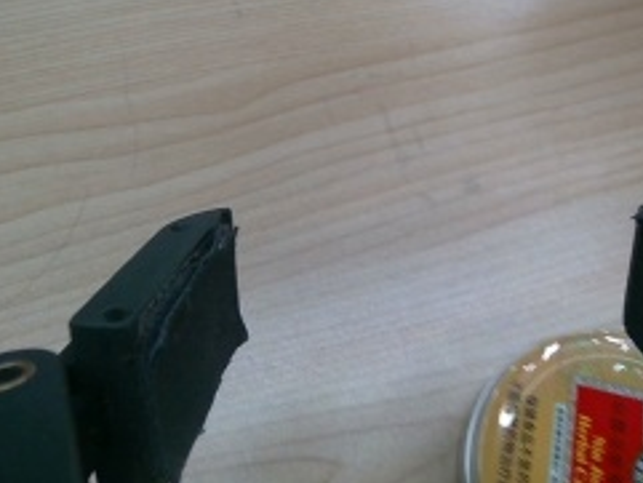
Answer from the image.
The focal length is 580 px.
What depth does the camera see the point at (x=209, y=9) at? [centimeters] Approximately 22.1 centimeters
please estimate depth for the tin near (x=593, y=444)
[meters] Approximately 0.135 meters
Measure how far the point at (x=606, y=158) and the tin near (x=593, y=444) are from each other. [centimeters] Approximately 10.3 centimeters
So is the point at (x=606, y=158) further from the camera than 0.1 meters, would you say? Yes
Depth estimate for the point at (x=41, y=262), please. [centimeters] Approximately 18.1 centimeters
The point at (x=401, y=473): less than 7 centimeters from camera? No
